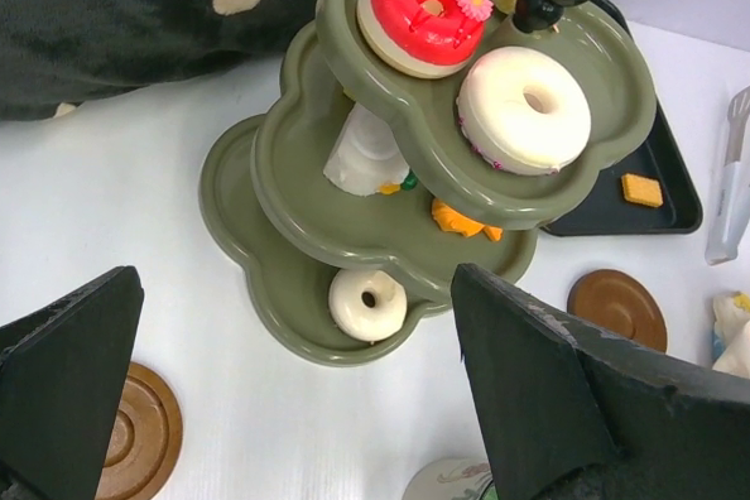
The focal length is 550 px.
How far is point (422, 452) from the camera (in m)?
0.45
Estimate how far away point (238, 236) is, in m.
0.48
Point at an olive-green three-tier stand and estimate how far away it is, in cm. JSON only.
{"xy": [299, 230], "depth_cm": 34.5}
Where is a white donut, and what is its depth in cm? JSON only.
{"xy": [523, 104], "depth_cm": 26.0}
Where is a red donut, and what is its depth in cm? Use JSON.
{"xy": [429, 25], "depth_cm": 26.5}
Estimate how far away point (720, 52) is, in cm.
78.5
